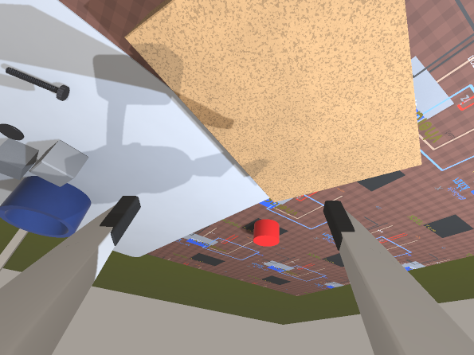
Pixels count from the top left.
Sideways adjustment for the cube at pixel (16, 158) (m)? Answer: Left by 0.260 meters
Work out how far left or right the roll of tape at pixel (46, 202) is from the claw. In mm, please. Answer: Left by 262 millimeters
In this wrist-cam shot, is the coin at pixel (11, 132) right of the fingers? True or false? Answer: False
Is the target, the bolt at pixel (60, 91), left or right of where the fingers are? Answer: Left
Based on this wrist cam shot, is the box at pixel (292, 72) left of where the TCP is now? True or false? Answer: False
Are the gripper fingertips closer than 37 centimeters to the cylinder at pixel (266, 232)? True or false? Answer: True
